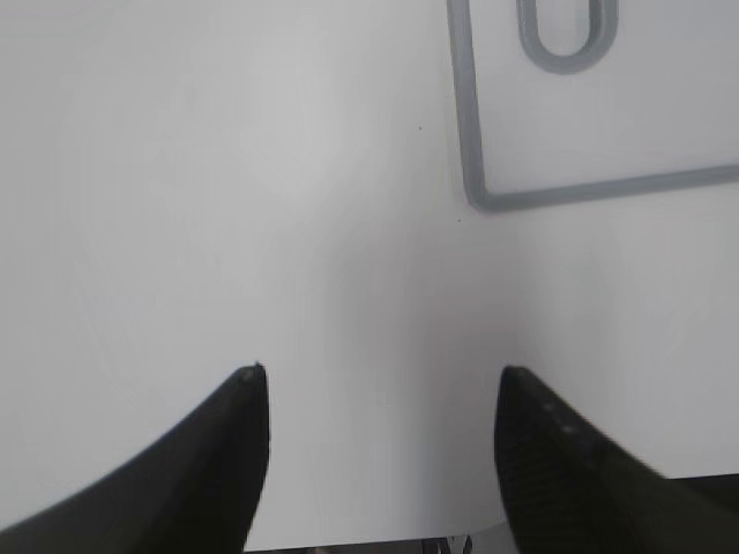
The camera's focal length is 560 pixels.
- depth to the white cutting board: 0.245 m
